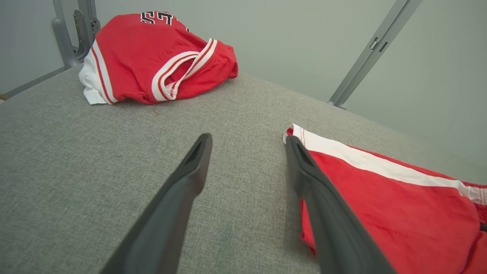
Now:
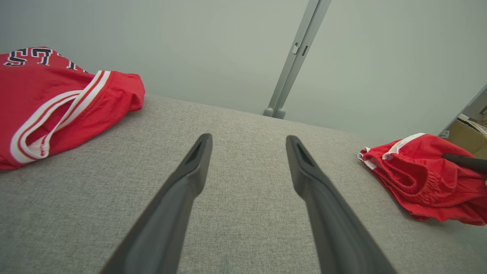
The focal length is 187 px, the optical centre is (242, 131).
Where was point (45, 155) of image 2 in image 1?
[174, 98]
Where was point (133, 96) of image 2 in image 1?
[234, 64]
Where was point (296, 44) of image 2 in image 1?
[376, 39]
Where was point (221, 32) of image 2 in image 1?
[300, 19]
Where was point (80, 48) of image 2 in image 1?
hidden
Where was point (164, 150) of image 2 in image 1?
[256, 115]
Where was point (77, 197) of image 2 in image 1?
[198, 134]
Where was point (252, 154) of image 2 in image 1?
[330, 135]
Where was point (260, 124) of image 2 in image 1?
[333, 111]
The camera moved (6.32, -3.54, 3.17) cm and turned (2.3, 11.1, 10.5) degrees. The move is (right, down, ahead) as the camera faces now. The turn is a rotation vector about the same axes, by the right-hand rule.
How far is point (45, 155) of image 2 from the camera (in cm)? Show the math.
Same point in image 1: (174, 98)
Lens distortion: too large to triangulate
Depth ≈ 17.3 cm
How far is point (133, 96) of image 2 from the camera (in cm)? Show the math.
Same point in image 1: (234, 64)
Lens distortion: small
Without the rotation = (234, 64) rotated by (-2.3, -11.1, -10.5) degrees = (186, 76)
Shift in x = 186 - 133 = 53 px
Pixels from centre = 186 - 242 = -56 px
Depth = (focal length · move right - pixels from centre · move ahead) / shift = (187 · 6.32 - (-56) · 3.17) / 53 = (1181.84 - (-177.52)) / 53 = 1359.36 / 53 = 25.6 cm
